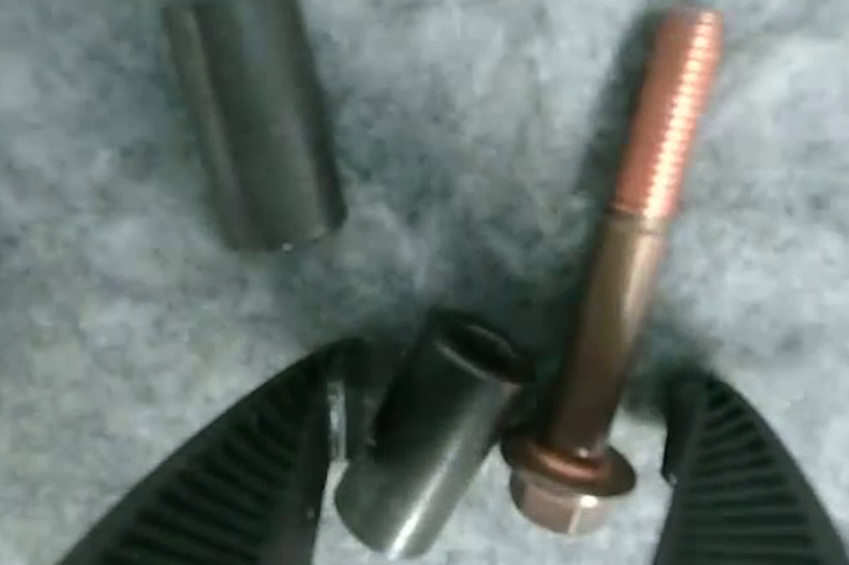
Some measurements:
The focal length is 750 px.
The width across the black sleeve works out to 2 cm.
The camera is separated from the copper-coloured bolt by 11 cm.
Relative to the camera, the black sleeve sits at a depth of 12 cm.
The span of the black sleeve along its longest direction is 4 cm.
